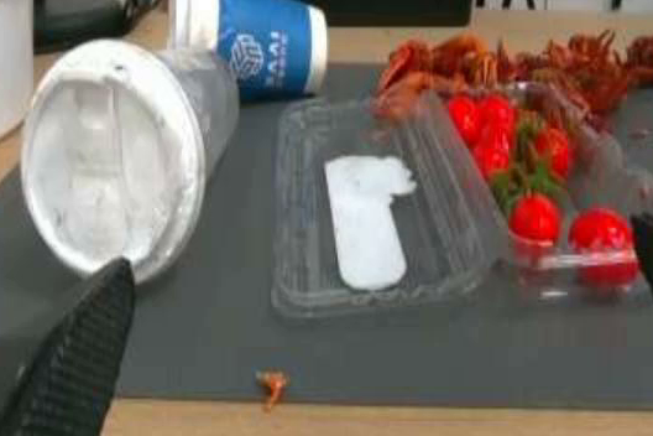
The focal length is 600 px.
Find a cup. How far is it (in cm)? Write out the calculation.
Pixel: (130, 125)
Edge pixels: (23, 146), (209, 172)
Size in pixels = √((209 - 23)² + (172 - 146)²) = 188 px
True size ≈ 8.6 cm
Depth = focal length · true size / size in pixels = 600 · 8.6 / 188 = 27.4 cm
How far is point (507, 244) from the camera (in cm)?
28.2
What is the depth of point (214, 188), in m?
0.39
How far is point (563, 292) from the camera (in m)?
0.30
